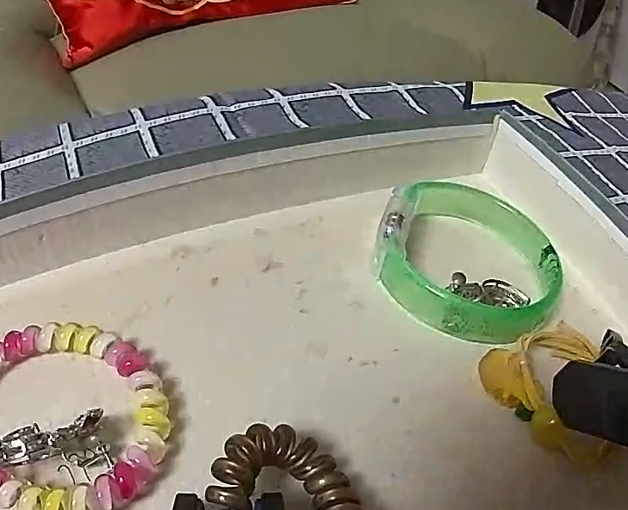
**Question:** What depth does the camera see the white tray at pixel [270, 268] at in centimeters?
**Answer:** 18.6cm or so.

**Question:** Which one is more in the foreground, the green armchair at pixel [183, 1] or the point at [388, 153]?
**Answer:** The point at [388, 153], I think.

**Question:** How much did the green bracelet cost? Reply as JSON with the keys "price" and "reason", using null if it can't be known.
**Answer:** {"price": null, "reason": "The photo does not show what the bracelet cost."}

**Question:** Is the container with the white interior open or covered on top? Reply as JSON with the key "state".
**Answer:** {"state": "open"}

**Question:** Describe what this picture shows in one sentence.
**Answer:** A shallow container with a white interior holds a green bracelet, a pink, yellow and white coiled band, a brown coiled band, a yellow tie and small silvery pieces, with a greenish seat and something red behind it.

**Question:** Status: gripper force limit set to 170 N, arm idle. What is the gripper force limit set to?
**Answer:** The gripper force limit is set to 170 N.

